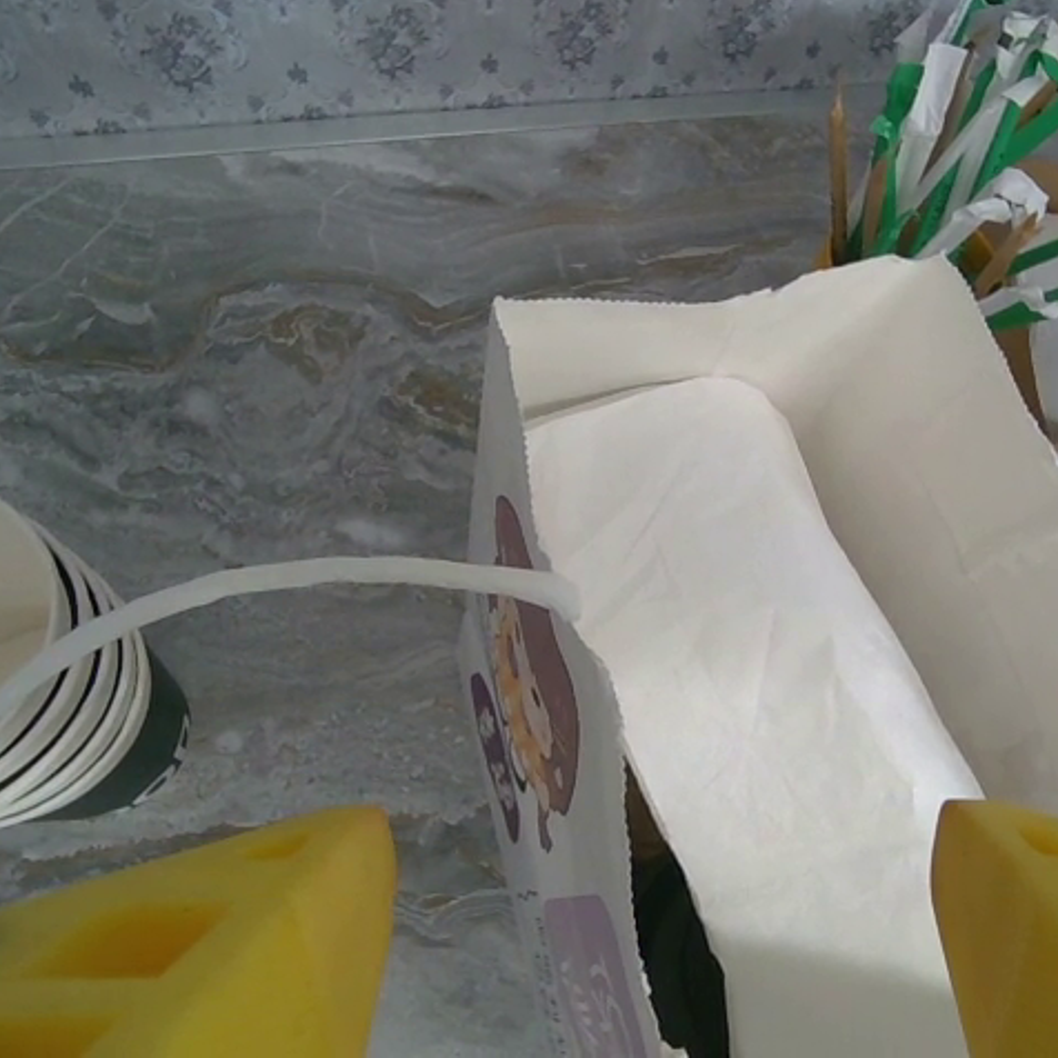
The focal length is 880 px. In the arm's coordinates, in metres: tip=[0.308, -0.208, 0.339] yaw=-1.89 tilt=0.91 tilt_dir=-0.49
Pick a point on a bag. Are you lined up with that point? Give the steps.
Bag: pixel (990, 563)
Where the gripper would land, going straight down: (578, 890)
Offset right in the picture: about 0.102 m
Offset up in the picture: about 0.077 m
Picture right, in the arm's axes = (cos(yaw), sin(yaw)) = (cos(-1.89), sin(-1.89)) = (-0.314, -0.949)
Picture up, in the arm's axes = (-sin(yaw), cos(yaw)) = (0.949, -0.314)
Move = offset right * picture right + offset up * picture up = 0.102 * (-0.314, -0.949) + 0.077 * (0.949, -0.314) = (0.041, -0.121) m
New position = tip + move = (0.308, -0.208) + (0.041, -0.121) = (0.349, -0.329) m
Distance to move = sqrt(0.041^2 + (-0.121)^2) = 0.128 m
Lined up (within 0.02 m)? 0.128 >= 0.02, so no
